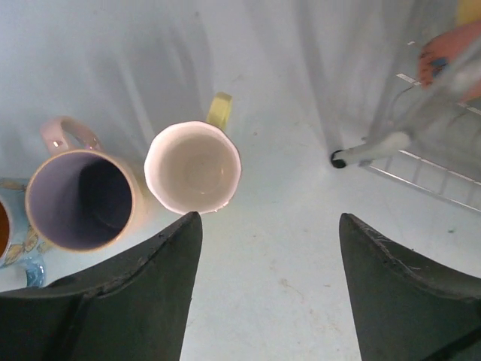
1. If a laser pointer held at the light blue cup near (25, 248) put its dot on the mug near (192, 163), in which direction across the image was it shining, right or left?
right
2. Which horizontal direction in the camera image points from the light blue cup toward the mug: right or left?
right
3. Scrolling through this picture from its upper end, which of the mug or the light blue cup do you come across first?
the mug
